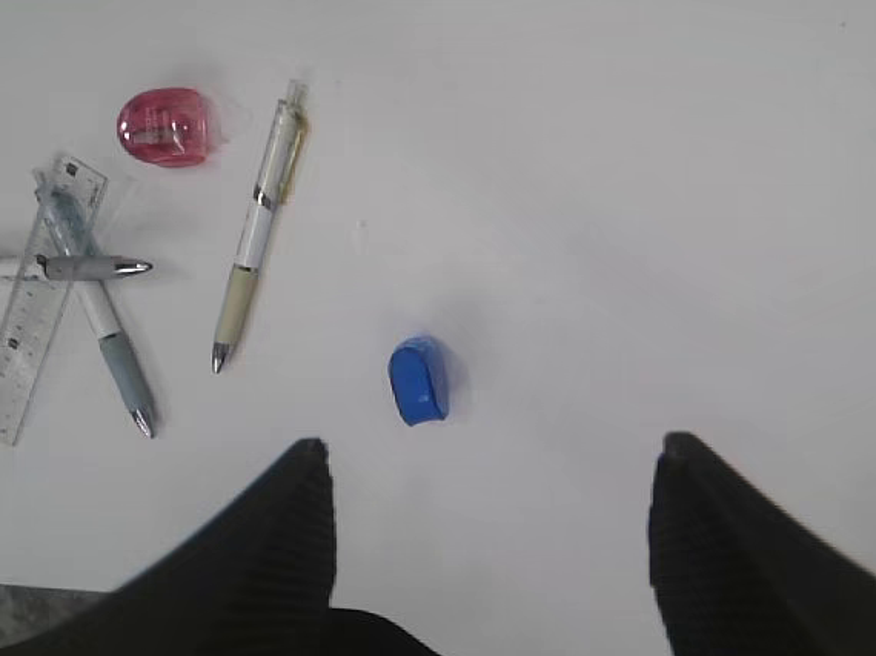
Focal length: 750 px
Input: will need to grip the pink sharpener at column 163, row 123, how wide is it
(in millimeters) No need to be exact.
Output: 42 millimeters
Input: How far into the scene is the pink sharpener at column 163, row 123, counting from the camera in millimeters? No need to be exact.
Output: 367 millimeters
